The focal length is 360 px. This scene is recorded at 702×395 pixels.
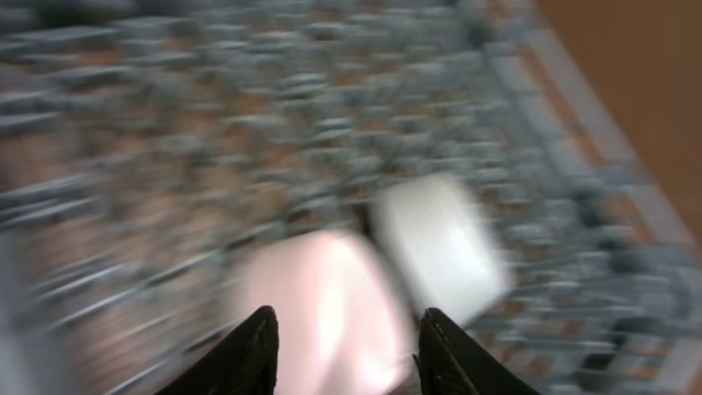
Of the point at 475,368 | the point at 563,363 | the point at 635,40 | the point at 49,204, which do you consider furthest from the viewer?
the point at 635,40

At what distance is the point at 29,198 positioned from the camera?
0.23 metres

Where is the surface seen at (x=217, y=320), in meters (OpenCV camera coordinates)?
(-0.094, 0.090, 0.257)

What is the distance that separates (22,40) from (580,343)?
1.752 ft

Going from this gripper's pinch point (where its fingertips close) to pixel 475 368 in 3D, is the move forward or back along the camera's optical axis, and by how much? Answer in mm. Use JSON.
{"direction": "back", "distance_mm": 32}

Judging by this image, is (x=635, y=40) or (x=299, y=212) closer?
(x=299, y=212)

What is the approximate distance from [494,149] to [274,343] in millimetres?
372

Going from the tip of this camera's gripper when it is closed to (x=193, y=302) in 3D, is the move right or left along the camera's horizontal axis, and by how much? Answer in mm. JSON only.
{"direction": "left", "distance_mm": 111}

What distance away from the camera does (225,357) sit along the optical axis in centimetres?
6.6

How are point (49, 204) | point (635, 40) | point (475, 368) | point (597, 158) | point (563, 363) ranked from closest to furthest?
point (475, 368) → point (49, 204) → point (563, 363) → point (597, 158) → point (635, 40)

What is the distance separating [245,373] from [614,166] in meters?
0.42

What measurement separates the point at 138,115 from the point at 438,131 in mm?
284

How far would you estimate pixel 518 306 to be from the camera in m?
0.34

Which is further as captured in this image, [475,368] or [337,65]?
[337,65]

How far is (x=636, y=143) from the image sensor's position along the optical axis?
47.0cm

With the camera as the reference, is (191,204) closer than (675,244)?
Yes

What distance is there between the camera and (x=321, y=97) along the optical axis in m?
0.34

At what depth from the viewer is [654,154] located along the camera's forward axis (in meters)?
0.46

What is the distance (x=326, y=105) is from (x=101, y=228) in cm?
21.1

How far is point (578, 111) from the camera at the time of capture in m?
0.37

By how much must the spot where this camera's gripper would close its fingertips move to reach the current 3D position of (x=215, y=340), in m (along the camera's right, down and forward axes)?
(-0.093, 0.067, 0.155)

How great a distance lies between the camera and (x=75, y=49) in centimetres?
27.0

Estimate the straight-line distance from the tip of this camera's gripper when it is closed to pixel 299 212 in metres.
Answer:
0.21

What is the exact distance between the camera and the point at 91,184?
0.25 m

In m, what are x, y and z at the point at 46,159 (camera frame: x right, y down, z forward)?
(-0.210, -0.025, 0.246)

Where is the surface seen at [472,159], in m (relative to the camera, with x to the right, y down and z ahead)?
(0.136, -0.040, 0.388)

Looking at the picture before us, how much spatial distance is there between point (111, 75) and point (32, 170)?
0.09m
